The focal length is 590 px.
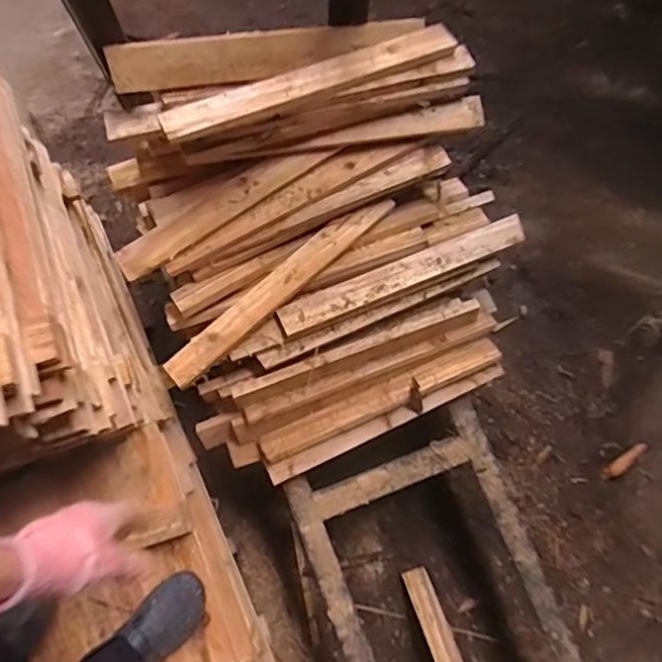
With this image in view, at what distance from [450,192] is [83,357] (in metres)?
0.724

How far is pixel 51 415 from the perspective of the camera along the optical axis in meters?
0.673

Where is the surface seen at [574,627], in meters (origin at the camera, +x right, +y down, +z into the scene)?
(0.528, 0.642, 1.273)

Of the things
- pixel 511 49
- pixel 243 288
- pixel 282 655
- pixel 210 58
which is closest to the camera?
pixel 210 58

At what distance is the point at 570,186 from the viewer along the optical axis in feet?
4.873

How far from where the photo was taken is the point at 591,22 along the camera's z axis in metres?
1.571

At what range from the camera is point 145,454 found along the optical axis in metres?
1.010

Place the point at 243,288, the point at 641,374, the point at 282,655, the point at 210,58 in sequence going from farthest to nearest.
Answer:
the point at 641,374
the point at 282,655
the point at 243,288
the point at 210,58

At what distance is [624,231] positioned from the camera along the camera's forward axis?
58.53 inches

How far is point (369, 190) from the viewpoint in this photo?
3.363 feet

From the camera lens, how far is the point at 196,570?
3.246ft

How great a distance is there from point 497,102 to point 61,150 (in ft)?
3.703

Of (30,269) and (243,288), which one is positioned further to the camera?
(243,288)

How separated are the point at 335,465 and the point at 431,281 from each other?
39.5 centimetres

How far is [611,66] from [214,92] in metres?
1.178

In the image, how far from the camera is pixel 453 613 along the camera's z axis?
4.229 feet

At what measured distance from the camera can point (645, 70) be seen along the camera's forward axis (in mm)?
1550

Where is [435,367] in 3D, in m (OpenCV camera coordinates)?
(0.201, 0.070, 1.133)

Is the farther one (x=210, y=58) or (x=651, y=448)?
(x=651, y=448)

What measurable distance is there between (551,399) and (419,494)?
1.270 feet

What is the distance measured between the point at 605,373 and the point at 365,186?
0.793m

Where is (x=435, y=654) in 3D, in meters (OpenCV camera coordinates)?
(0.213, 0.661, 1.200)

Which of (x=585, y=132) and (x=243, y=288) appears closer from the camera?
(x=243, y=288)
